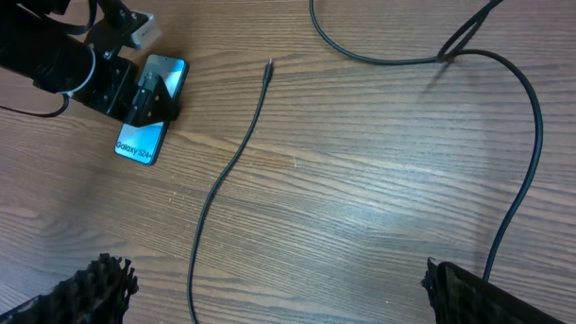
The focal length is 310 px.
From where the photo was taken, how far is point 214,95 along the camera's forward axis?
0.414 metres

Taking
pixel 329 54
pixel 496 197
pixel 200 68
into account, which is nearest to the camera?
pixel 496 197

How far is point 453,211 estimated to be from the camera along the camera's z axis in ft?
0.990

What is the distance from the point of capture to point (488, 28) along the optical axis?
32.1cm

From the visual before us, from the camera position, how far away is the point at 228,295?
1.179 ft

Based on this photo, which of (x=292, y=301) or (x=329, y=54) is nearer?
(x=292, y=301)

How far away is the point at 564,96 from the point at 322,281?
297 mm

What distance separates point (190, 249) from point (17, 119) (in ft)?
1.422

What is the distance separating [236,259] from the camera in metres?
0.364

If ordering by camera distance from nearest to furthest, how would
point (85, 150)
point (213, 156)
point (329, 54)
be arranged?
point (329, 54), point (213, 156), point (85, 150)

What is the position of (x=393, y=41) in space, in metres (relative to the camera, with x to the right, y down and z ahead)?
(0.121, -0.138, 0.351)

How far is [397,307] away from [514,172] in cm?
17.3

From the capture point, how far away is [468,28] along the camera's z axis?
0.327 metres

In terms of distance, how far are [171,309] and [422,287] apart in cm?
29.6

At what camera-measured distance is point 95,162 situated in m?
0.462

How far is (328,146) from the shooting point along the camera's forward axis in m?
0.353

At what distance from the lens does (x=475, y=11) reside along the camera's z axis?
329 millimetres

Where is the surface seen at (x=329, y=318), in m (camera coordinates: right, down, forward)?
(0.043, 0.165, 0.320)

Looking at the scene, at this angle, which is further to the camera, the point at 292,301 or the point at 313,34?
the point at 313,34

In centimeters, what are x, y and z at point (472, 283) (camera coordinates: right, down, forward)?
(4.7, 3.1, 7.8)

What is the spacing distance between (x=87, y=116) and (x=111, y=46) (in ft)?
0.640

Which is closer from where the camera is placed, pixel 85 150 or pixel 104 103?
pixel 104 103

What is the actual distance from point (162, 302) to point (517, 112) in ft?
1.490
